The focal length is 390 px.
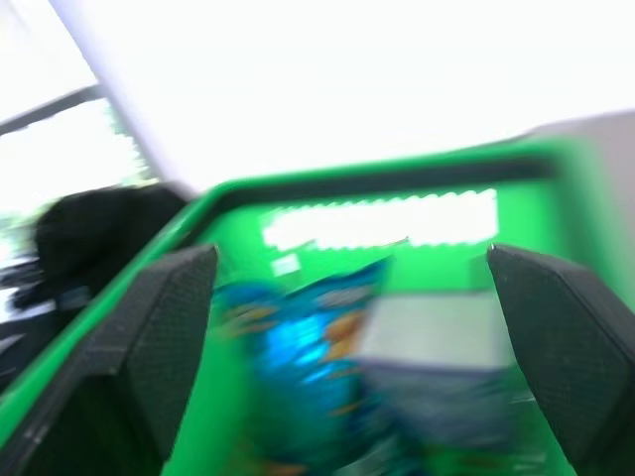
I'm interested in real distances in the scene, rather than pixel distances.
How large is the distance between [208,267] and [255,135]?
0.705 m

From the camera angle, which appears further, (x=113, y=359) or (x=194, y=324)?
(x=194, y=324)

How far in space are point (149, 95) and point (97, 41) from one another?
134 millimetres

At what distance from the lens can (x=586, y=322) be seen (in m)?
0.065

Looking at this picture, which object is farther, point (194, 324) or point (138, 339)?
point (194, 324)

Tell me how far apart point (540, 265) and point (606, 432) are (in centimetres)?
3.1

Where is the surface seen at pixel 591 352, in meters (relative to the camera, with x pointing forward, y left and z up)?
(0.064, -0.045, -0.019)

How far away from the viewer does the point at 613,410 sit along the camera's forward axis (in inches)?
2.39

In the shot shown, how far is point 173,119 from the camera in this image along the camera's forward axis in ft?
2.618

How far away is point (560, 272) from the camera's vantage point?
74 mm

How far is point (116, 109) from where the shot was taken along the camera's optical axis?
824mm

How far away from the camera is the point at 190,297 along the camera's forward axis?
8.2 centimetres

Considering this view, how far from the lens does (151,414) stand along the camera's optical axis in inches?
2.54

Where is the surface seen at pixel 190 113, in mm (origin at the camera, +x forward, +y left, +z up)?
(778, 252, 252)

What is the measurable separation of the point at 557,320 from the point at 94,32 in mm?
917

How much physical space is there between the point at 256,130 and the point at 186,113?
0.506 ft

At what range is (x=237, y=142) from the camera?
2.572 ft

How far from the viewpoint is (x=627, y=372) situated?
58 millimetres

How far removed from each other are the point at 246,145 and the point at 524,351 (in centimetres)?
74.9

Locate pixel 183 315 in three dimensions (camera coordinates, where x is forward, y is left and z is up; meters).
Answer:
(0.077, 0.027, -0.015)
